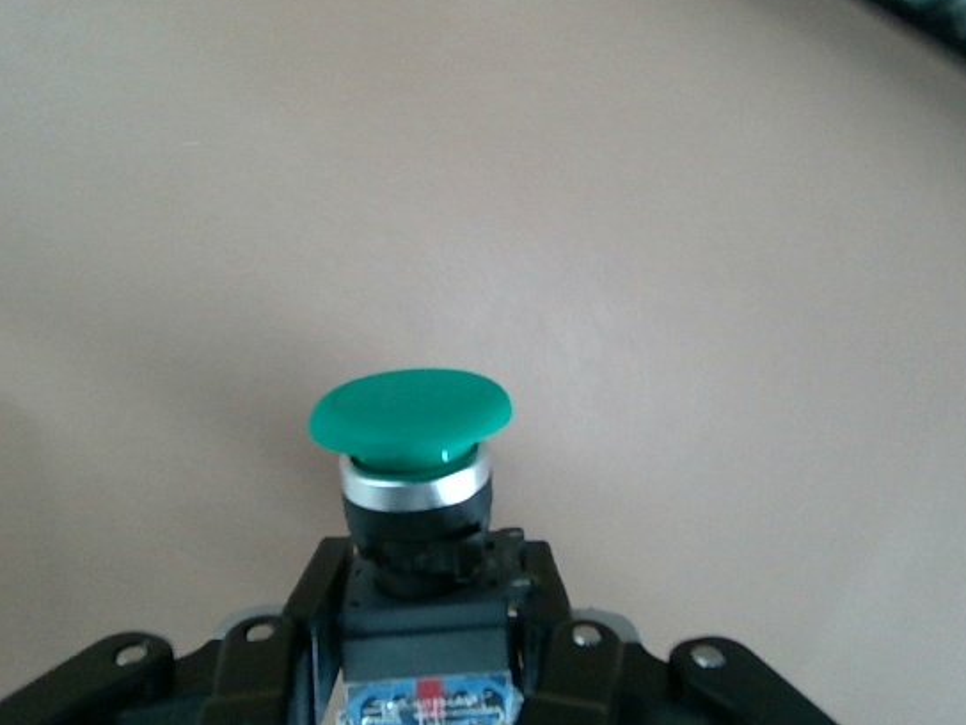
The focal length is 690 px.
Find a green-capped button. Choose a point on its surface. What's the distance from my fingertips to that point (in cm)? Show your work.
Where the fingertips would meet: pixel (440, 581), depth ≈ 16.4 cm
Green-capped button: pixel (400, 422), depth ≈ 12.6 cm
Forward = object depth − fingertip depth = 12.6 − 16.4 = -3.8 cm
Right of the fingertips ≈ -0.5 cm
Down from the fingertips ≈ -4.3 cm
Distance = √(forward² + right² + down²) = √((-3.8)² + (-0.5)² + (-4.3)²) = 5.8 cm
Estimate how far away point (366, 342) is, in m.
0.37
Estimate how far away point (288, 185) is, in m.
0.38
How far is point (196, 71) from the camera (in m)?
0.38
